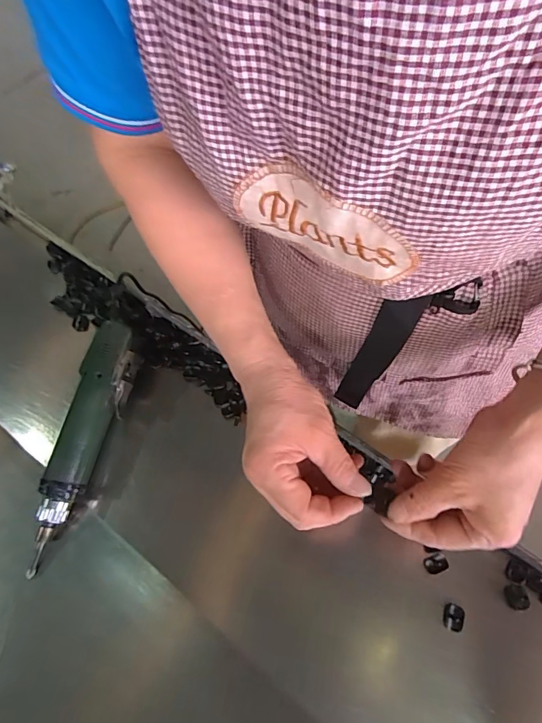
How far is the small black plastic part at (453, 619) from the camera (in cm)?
36.1
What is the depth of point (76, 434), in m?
0.400
